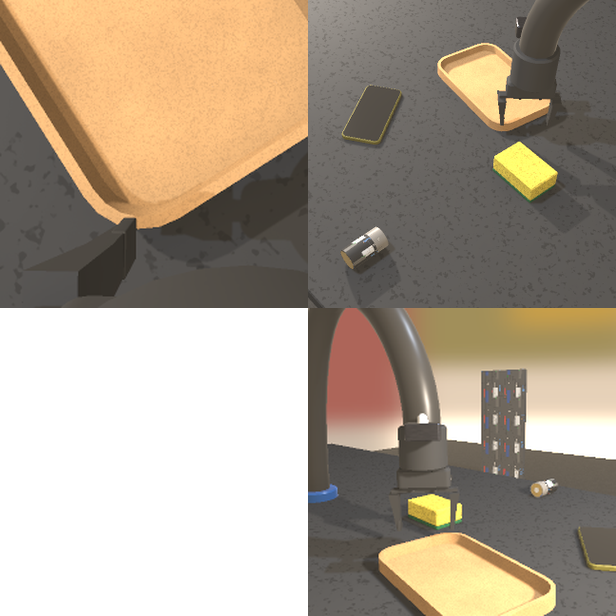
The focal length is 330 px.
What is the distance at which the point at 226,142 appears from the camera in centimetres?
16.3

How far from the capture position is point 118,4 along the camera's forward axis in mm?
165

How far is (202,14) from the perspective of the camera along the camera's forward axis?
0.515 ft

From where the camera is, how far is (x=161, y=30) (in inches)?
6.38

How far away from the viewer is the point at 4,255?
19.5cm

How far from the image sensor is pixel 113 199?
0.558 feet
